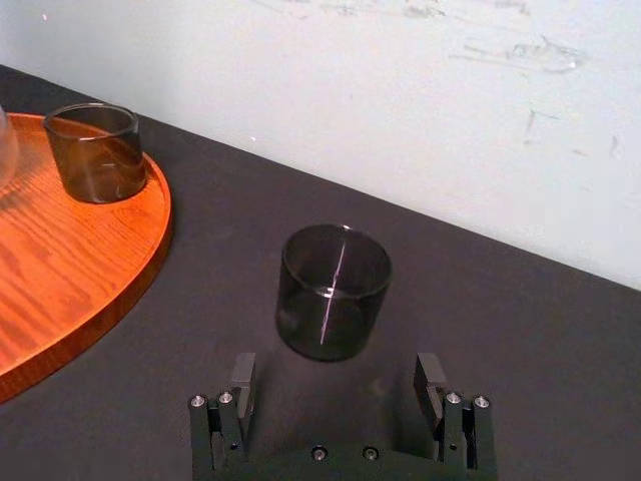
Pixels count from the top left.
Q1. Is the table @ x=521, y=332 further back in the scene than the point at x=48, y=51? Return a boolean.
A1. False

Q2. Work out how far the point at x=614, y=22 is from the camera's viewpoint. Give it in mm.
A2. Approximately 270mm

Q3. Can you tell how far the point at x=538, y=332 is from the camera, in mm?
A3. Approximately 290mm

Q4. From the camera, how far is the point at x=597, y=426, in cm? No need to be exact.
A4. Approximately 23cm

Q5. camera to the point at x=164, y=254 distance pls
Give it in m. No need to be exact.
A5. Approximately 0.29m

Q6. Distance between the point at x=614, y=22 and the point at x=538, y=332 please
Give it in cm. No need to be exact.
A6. Approximately 22cm

